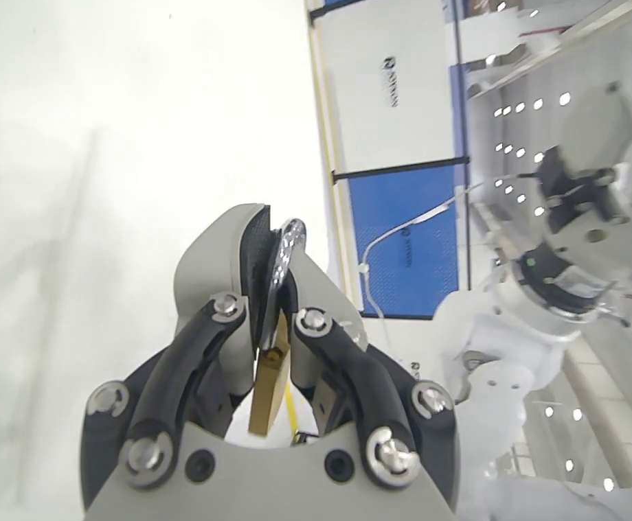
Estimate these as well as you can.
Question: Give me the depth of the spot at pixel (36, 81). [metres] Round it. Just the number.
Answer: 0.14

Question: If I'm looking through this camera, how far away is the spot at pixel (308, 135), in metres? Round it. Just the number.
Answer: 0.54

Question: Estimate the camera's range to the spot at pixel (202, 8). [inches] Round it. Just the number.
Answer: 10

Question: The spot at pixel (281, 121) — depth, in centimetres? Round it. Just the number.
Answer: 43

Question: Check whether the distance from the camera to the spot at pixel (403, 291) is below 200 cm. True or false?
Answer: false

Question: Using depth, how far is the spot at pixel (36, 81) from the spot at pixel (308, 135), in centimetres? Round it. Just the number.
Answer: 44

